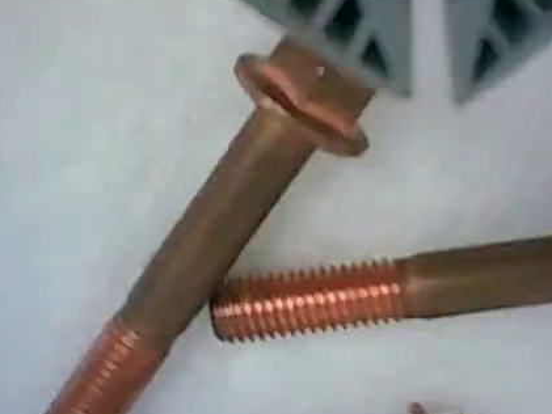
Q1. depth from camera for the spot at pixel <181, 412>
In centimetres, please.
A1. 16.0 centimetres.

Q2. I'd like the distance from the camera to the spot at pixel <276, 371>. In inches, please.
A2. 6.4 inches.

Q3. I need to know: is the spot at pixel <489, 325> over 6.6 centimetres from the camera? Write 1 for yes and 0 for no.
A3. 1

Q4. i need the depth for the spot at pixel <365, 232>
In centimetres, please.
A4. 17.0 centimetres.

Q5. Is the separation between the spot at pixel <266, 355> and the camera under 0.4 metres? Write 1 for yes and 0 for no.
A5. 1

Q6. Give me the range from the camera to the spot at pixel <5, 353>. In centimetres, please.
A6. 16.9 centimetres.

